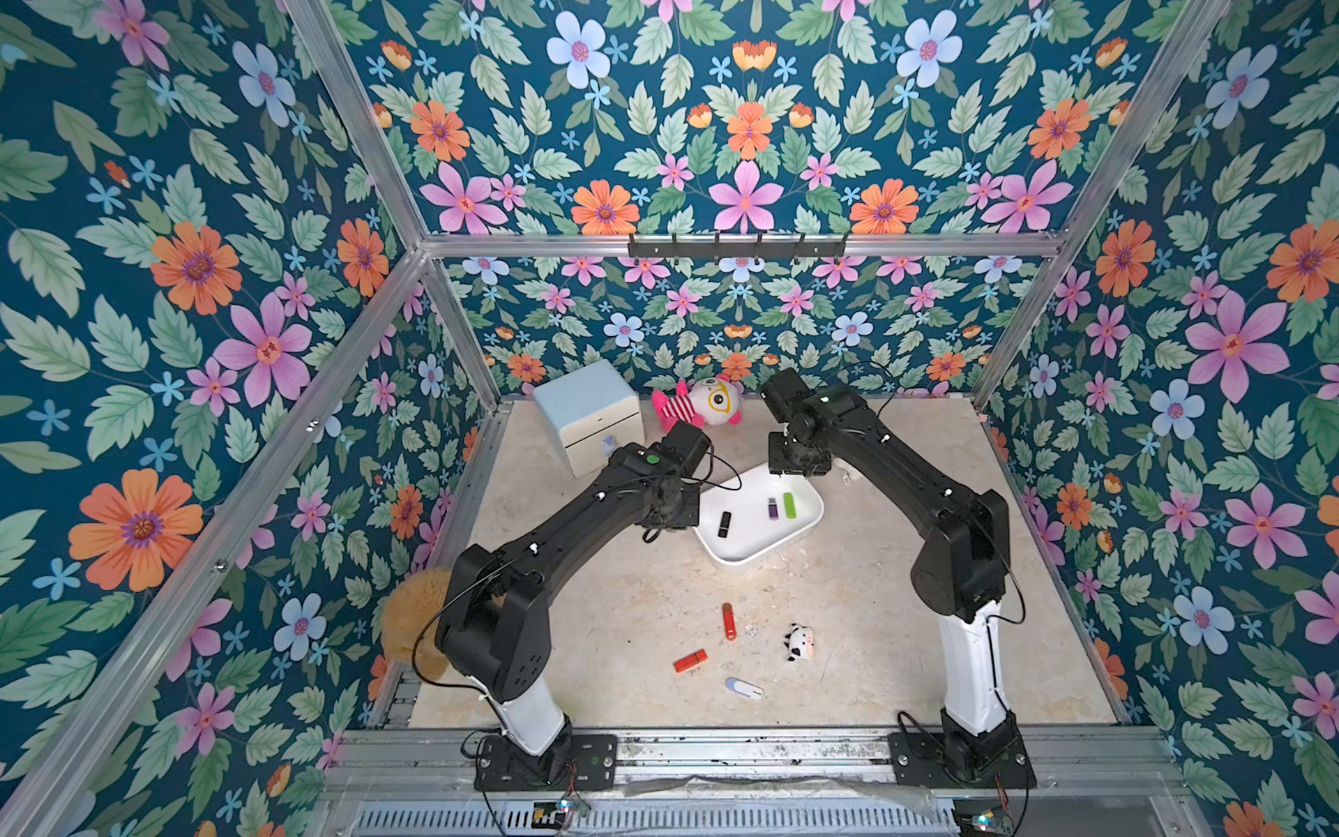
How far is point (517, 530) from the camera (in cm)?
101.1
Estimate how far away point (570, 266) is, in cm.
100.8
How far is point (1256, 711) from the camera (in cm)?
64.6
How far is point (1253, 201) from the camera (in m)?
0.644
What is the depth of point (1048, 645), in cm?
86.5
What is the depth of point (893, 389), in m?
1.261
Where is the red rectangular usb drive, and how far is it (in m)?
(698, 657), 0.849 m
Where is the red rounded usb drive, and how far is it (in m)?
(727, 609), 0.901 m
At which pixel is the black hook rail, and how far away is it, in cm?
(637, 250), 94.1 cm
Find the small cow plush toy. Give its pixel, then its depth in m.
(800, 642), 0.843 m
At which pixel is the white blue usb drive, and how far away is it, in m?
(736, 685), 0.819 m
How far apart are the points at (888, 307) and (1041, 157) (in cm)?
34.8
